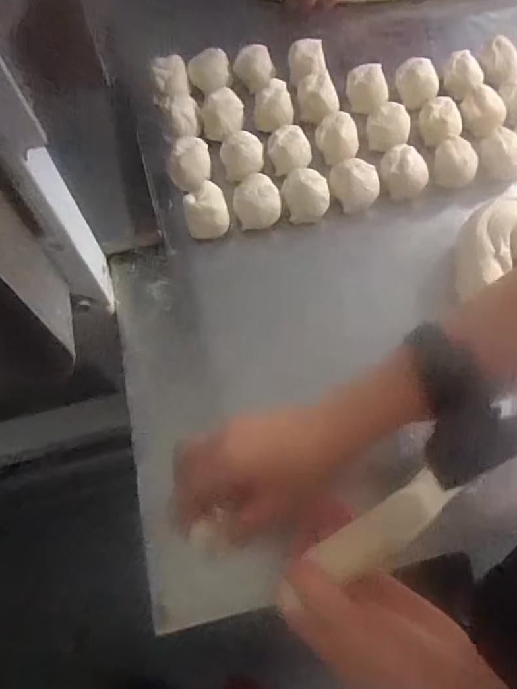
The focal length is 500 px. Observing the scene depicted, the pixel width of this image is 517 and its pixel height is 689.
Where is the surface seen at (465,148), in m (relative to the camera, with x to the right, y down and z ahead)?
(0.220, -0.208, 0.523)

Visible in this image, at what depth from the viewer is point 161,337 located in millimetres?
525

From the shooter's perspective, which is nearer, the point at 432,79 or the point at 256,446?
the point at 256,446

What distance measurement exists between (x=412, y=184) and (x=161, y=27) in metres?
0.49

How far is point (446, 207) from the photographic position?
1.759 feet

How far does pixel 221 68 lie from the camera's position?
0.59m

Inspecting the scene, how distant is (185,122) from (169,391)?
11.57 inches

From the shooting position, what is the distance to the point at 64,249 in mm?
394

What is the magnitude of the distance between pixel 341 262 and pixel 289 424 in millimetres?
217

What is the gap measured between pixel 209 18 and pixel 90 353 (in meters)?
0.53

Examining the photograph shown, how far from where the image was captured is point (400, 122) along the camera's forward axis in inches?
21.47

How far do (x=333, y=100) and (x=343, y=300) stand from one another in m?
0.23

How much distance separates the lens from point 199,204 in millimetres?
492

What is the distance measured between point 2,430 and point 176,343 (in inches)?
12.92

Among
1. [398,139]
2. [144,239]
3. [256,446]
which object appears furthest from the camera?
[398,139]

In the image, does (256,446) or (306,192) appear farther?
(306,192)

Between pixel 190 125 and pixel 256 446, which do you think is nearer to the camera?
pixel 256 446

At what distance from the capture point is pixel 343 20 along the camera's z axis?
0.68 m

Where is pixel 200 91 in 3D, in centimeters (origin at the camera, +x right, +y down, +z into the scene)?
(-6.8, -29.9, 60.0)

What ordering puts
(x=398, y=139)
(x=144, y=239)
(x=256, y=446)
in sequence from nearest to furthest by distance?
(x=256, y=446), (x=144, y=239), (x=398, y=139)

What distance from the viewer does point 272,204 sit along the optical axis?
503 mm

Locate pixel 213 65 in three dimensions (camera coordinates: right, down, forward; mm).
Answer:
(-51, -326, 593)

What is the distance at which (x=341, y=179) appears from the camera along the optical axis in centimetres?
51.0
